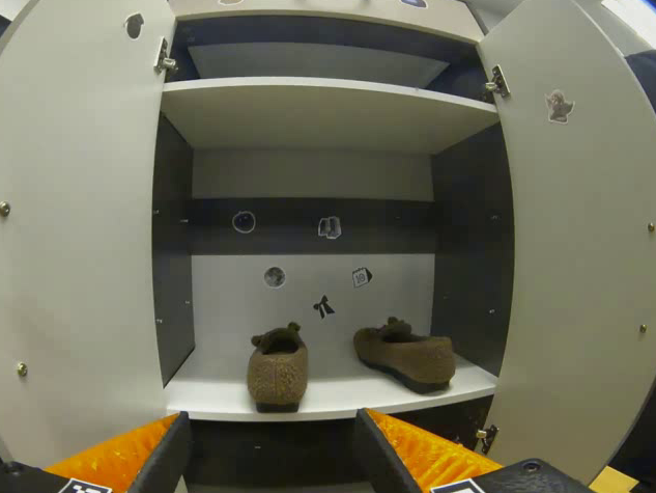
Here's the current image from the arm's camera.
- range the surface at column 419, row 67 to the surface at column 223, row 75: 40.0 cm
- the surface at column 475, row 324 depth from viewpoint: 53.4 cm
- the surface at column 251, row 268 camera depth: 63.0 cm
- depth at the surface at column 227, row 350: 60.8 cm
